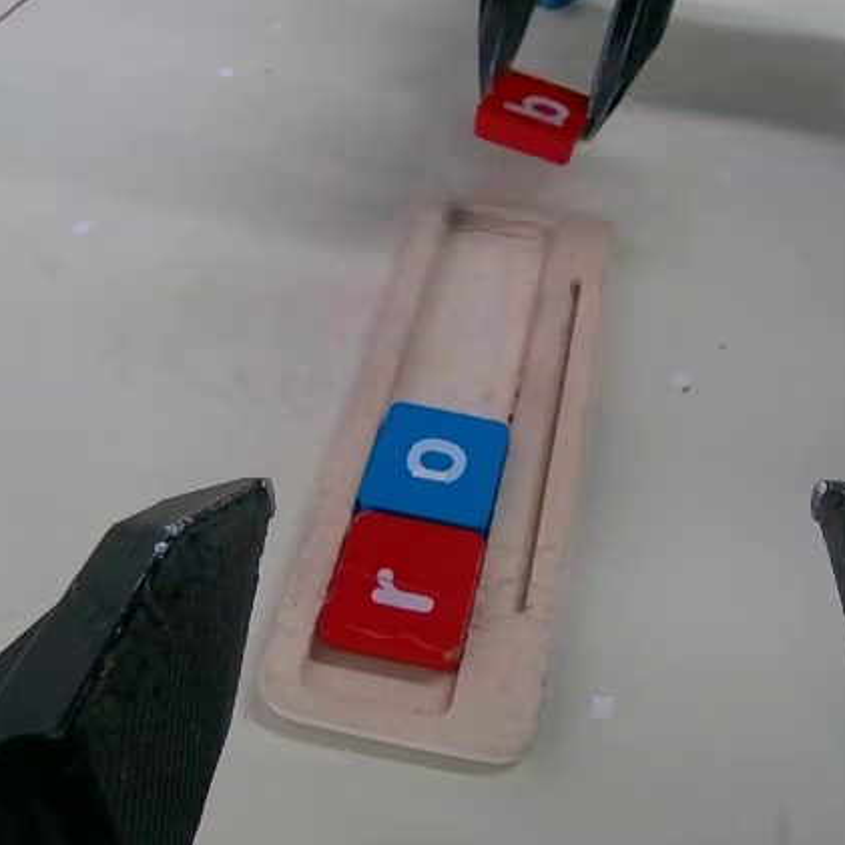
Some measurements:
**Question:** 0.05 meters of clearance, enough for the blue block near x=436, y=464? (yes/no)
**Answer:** Yes.

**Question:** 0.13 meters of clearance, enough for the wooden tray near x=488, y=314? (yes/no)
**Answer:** Yes.

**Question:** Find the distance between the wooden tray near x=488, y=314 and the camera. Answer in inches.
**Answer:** 8.6 inches.

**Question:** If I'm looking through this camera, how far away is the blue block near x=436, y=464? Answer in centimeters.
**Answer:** 18.7 centimeters.

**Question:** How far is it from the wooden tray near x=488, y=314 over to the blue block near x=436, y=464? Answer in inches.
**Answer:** 2.1 inches.

